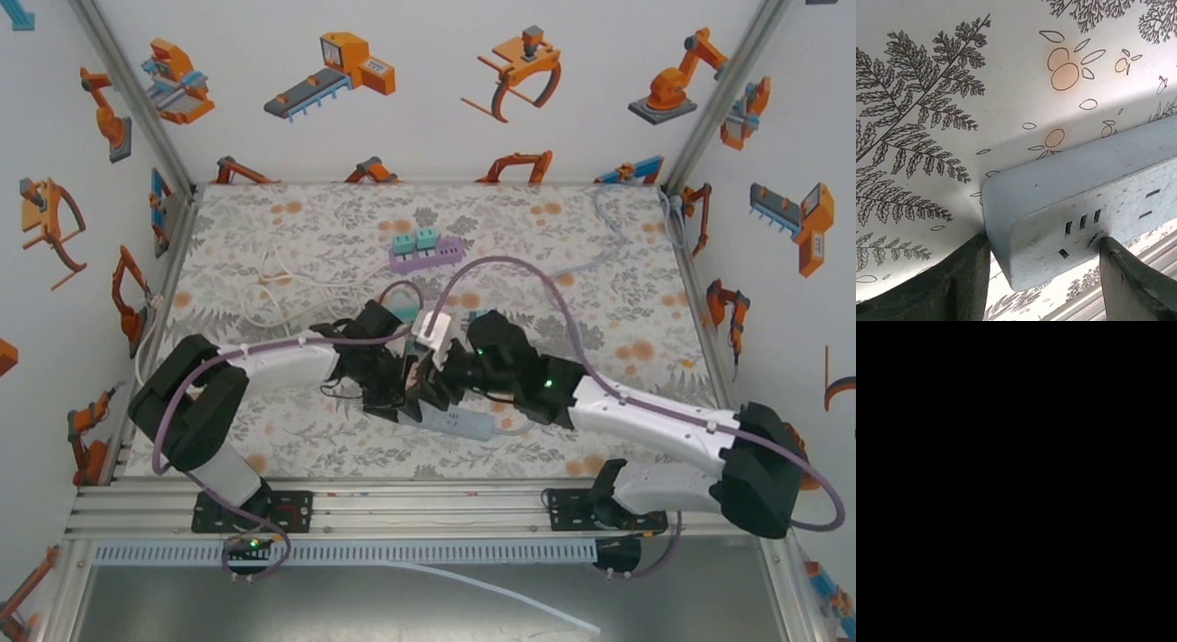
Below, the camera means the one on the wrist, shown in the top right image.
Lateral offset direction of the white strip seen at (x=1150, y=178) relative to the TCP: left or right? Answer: Confirmed: right.
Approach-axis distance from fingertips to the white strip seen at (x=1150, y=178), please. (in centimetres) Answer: Approximately 1.1 cm.
